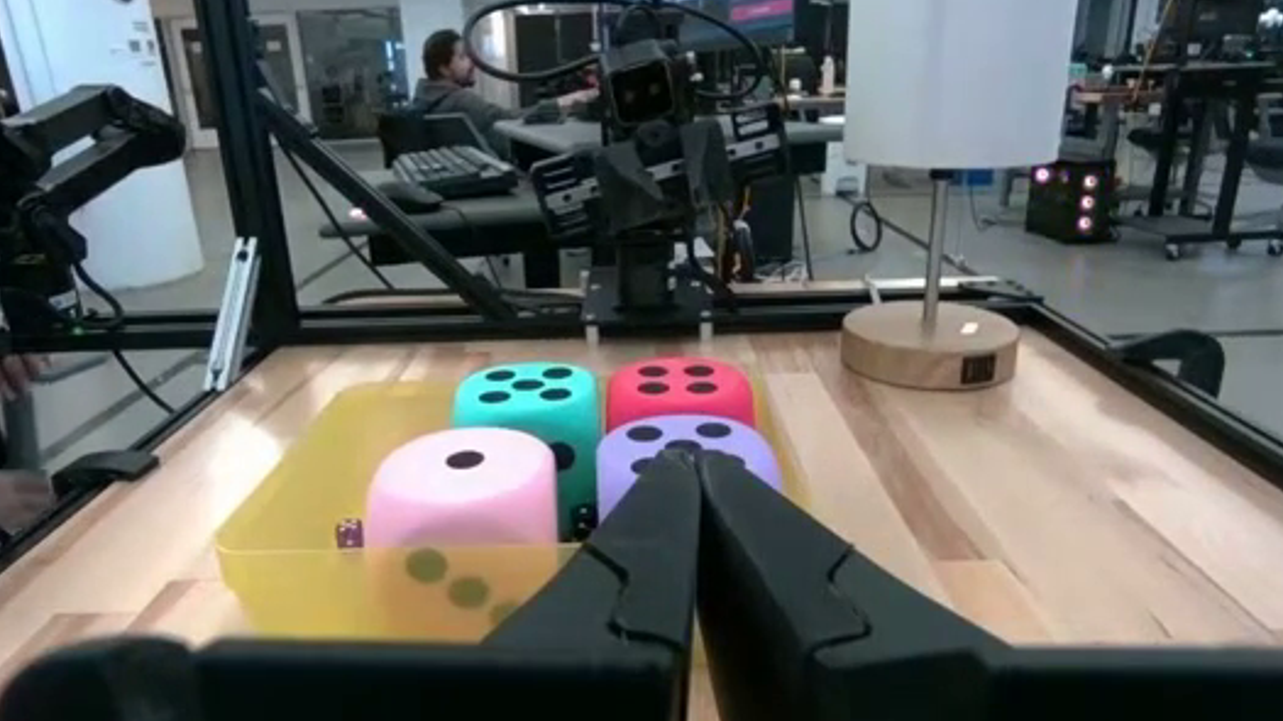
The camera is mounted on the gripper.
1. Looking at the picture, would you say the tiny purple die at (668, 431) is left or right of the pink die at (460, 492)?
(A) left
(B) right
(B)
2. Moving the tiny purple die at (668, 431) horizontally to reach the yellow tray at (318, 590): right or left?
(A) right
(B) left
(B)
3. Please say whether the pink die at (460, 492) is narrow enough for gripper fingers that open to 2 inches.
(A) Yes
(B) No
(B)
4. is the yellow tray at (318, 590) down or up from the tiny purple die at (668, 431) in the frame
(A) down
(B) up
(A)
